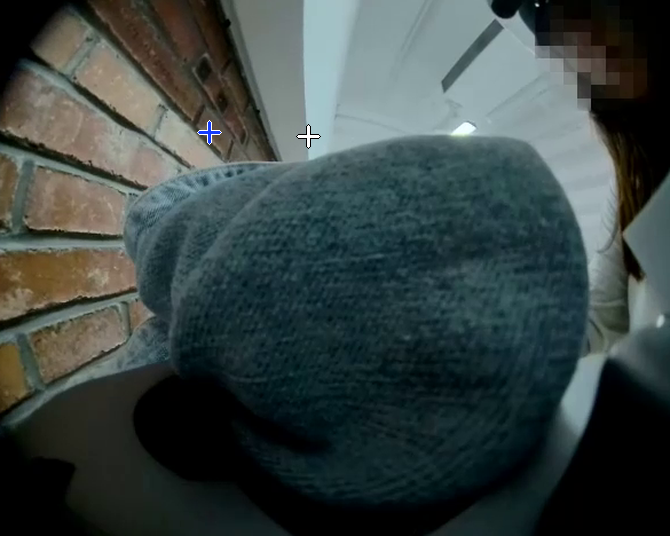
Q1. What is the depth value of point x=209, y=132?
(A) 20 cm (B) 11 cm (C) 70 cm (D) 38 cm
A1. (A) 20 cm

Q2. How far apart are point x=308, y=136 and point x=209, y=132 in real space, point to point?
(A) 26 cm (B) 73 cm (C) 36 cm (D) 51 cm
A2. (A) 26 cm

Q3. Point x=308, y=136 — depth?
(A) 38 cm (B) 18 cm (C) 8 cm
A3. (A) 38 cm

